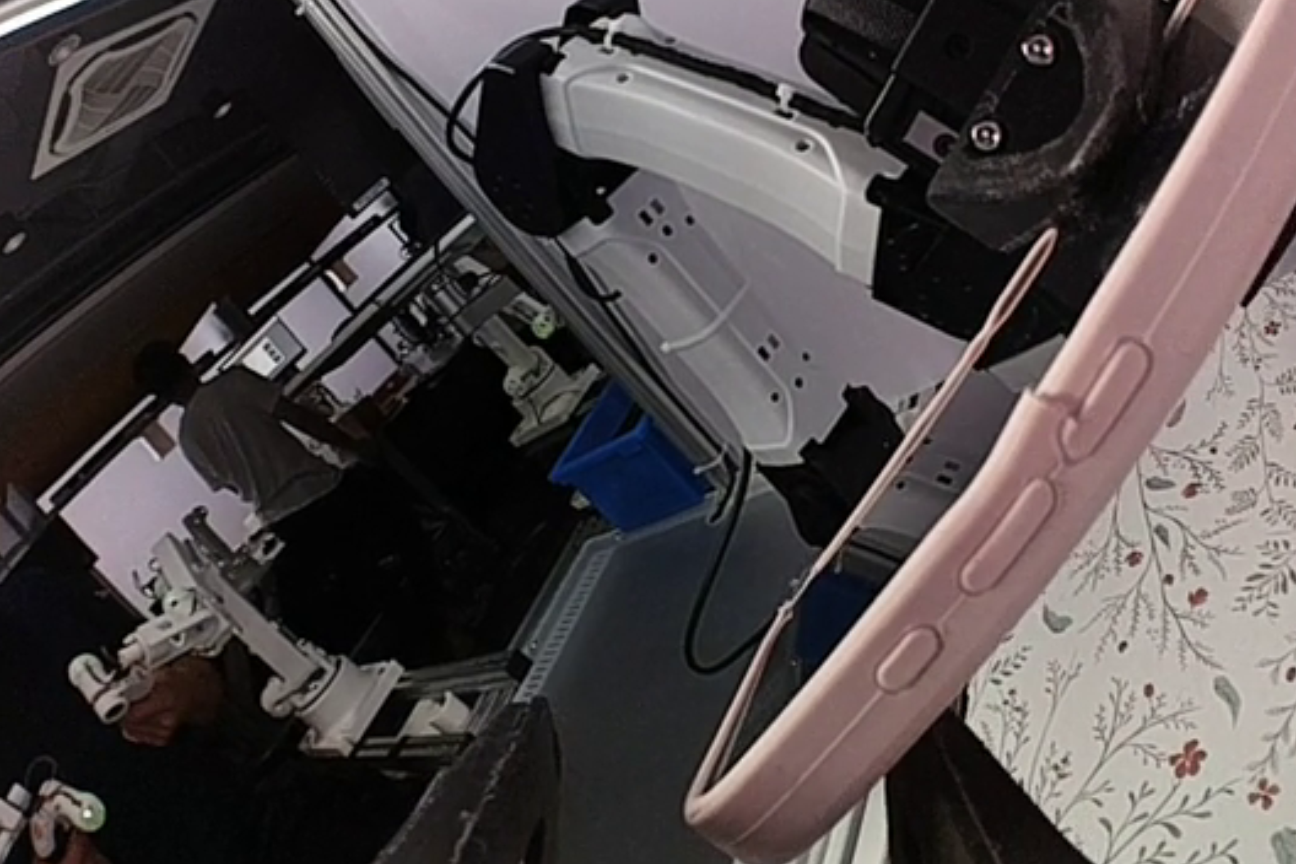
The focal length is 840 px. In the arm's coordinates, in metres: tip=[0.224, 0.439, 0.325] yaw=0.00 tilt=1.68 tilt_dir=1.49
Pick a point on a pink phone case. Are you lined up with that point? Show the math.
Pink phone case: pixel (1073, 438)
Spot straight below the gripper: below the image
Gap right in the image ≈ 0.052 m
Gap up in the image ≈ -0.014 m, after correcting for the viewing angle (in raw pixels, the point is above the landing spot)
Image right, in the arm's axes = (cos(yaw), sin(yaw)) = (cos(0.00), sin(0.00)) = (1.000, 0.000)
Image up, in the arm's axes = (-sin(yaw), cos(yaw)) = (0.000, 1.000)
Move = gap right × image right + gap up × image up = 0.052 × (1.000, 0.000) + (-0.014) × (0.000, 1.000) = (0.052, -0.014) m
Target = tip + move = (0.224, 0.439) + (0.052, -0.014) = (0.276, 0.425) m
Length of the move = √(0.052² + (-0.014)²) = 0.054 m
Lined up (within 0.02 m)? 0.054 ≥ 0.02, so no
